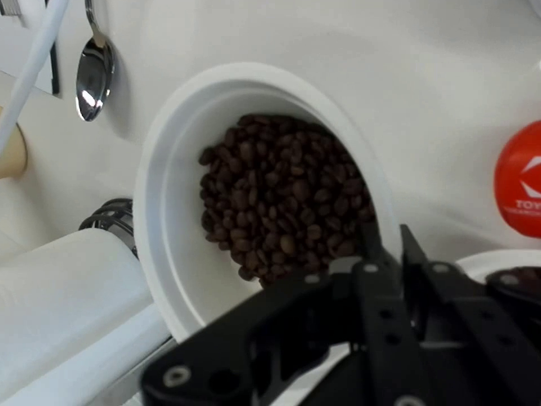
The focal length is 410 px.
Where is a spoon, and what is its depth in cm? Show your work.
Position in the image: (95, 72)
Edge pixels: (80, 59), (114, 63)
Span in the image = √((114 - 80)² + (63 - 59)²) = 34 px
Actual span ≈ 3.0 cm
Distance from the camera = focal length · actual span / span in the image = 410 · 3.0 / 34 = 36.2 cm
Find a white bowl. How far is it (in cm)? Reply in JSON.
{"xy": [198, 288], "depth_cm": 22.3}
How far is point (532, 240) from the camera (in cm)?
23.9
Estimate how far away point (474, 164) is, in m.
0.24
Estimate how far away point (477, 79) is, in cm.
22.5
